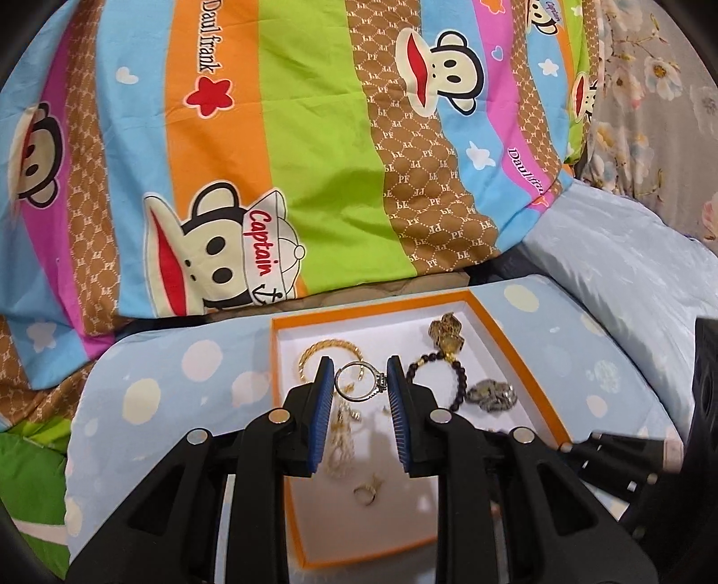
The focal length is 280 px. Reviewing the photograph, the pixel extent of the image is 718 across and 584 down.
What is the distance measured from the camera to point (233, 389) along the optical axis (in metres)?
0.214

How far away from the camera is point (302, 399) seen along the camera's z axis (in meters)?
0.090

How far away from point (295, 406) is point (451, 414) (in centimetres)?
5.1

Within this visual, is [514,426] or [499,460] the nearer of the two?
[499,460]

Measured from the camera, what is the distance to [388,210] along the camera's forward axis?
0.376 m

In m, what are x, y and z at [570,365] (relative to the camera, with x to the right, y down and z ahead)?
(0.230, 0.080, 0.227)

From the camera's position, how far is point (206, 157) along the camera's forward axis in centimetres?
27.0

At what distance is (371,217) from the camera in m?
0.370

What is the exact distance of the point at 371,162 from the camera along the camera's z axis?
0.338 metres

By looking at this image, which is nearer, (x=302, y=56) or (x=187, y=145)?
(x=187, y=145)

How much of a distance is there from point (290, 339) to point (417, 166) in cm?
28.9

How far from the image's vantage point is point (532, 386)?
19.0 cm

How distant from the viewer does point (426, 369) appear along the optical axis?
9.33 inches

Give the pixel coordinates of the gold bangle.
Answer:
(330, 351)

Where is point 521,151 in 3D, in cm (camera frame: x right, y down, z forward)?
(35.0, -30.0, 46.2)

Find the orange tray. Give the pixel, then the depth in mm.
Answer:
[529, 381], 194 mm

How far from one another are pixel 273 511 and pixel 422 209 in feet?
1.290

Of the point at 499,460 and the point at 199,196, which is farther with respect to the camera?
the point at 199,196

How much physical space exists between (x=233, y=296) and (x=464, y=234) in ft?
1.018

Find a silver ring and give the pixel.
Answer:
[359,382]
